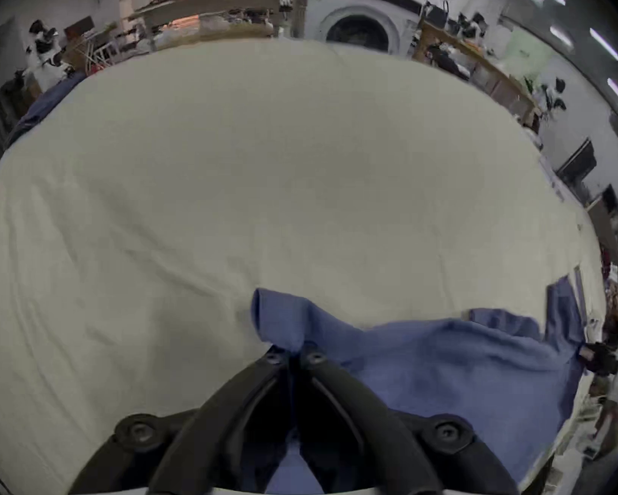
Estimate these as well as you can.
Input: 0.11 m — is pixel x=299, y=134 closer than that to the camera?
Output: no
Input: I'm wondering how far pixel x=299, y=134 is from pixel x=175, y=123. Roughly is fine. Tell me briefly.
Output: Around 0.16 m, point to point.
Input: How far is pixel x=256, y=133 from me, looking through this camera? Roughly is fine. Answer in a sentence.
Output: It's roughly 0.22 m from the lens.
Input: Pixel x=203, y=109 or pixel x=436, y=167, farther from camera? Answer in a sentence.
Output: Pixel x=436, y=167 sits farther back.
